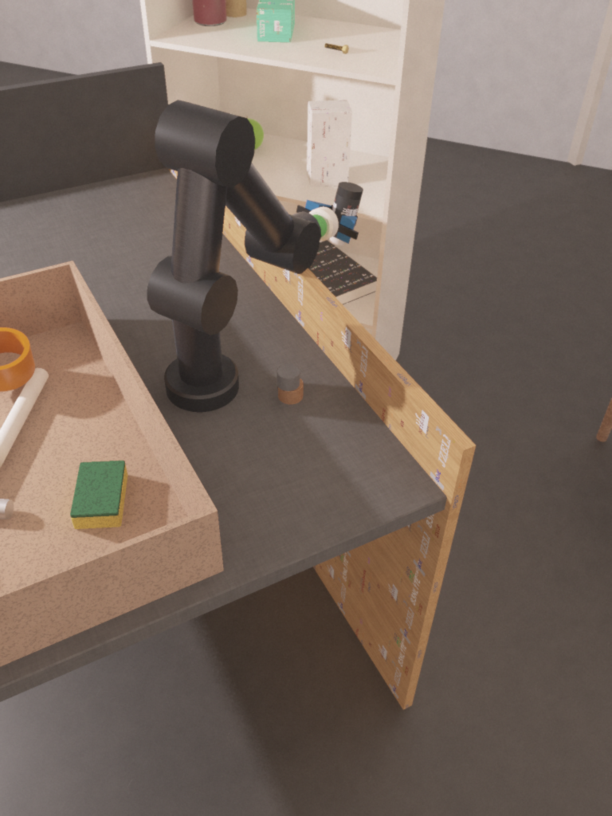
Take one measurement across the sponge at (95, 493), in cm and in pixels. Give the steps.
Real size ≈ 6.7 cm
Opposite edges: (74, 491), (124, 497)
Apparent size = √((124 − 74)² + (497 − 491)²) = 50 px
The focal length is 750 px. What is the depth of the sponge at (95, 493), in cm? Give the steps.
Depth = focal length × real size / apparent size = 750 × 6.7 / 50 = 100.5 cm
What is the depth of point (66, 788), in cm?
136.1
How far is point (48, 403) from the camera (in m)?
1.167
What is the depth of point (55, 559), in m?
0.956
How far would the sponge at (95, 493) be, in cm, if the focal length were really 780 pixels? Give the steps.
Depth = focal length × real size / apparent size = 780 × 6.7 / 50 = 104.5 cm
